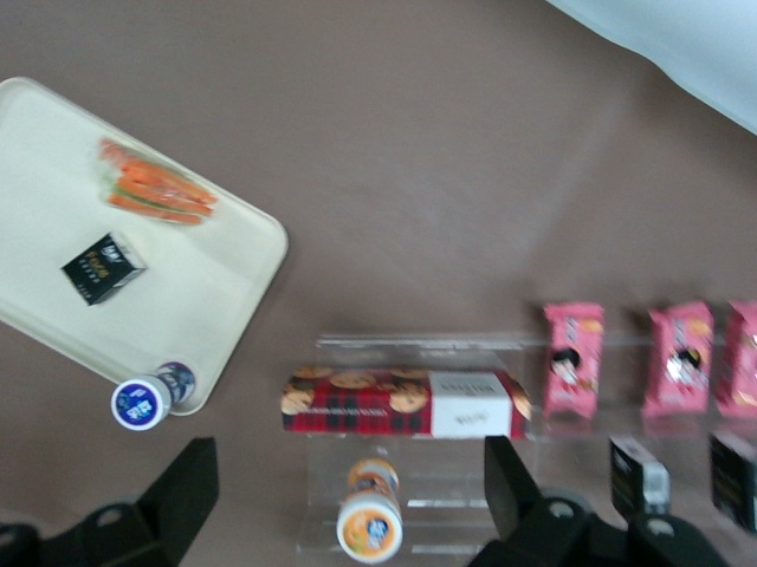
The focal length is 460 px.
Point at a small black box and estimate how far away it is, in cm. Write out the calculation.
Pixel: (107, 266)
Opposite edges: (76, 288), (129, 249)
Size in pixels = √((129 − 76)² + (288 − 249)²) = 66 px
Physical size ≈ 7.4 cm
Depth = focal length × physical size / size in pixels = 460 × 7.4 / 66 = 51.6 cm
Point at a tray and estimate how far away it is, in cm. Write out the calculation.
Pixel: (185, 312)
Opposite edges: (46, 343), (154, 150)
Size in pixels = √((154 − 46)² + (343 − 150)²) = 221 px
Physical size ≈ 27.1 cm
Depth = focal length × physical size / size in pixels = 460 × 27.1 / 221 = 56.4 cm
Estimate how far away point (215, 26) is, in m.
0.523
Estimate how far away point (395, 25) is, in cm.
52.0
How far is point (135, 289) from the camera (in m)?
0.544
